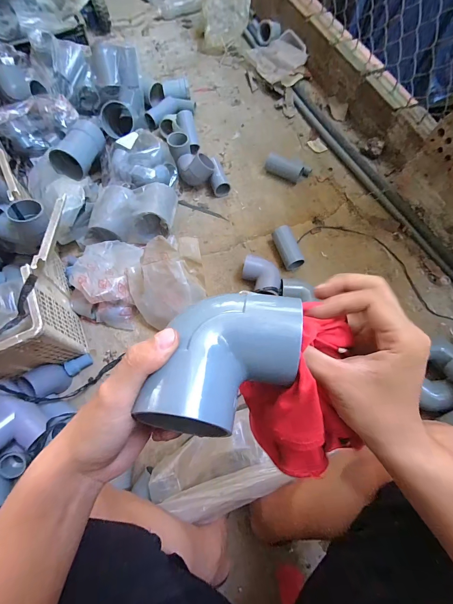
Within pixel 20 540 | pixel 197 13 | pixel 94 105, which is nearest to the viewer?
pixel 20 540

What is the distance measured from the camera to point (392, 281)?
0.811 metres

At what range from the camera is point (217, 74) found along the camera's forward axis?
1.217 m

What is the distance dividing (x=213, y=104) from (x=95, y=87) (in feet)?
1.388

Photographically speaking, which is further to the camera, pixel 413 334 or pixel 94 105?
pixel 94 105

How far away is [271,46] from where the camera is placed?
1217 mm

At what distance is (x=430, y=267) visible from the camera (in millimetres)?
815

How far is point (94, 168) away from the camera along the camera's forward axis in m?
0.866

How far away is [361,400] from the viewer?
198 mm

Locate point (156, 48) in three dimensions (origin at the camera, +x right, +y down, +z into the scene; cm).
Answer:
(-30.8, -111.6, 127.2)

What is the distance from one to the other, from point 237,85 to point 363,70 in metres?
0.471

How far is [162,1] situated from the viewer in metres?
1.416

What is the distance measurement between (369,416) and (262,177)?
0.919 metres

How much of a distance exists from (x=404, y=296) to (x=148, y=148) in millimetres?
868

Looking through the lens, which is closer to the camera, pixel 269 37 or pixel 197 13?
pixel 269 37

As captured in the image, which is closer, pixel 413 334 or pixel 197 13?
pixel 413 334

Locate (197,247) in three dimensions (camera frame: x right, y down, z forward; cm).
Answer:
(-7.7, -14.2, 75.3)

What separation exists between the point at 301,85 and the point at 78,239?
1.047 metres

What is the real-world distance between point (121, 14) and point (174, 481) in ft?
6.351

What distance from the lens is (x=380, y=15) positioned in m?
0.939

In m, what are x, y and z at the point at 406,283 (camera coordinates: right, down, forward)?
(0.501, -0.051, 0.804)

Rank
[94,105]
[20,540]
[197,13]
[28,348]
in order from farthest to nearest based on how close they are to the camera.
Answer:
[197,13]
[94,105]
[28,348]
[20,540]

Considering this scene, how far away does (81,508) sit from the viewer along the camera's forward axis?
0.656 feet
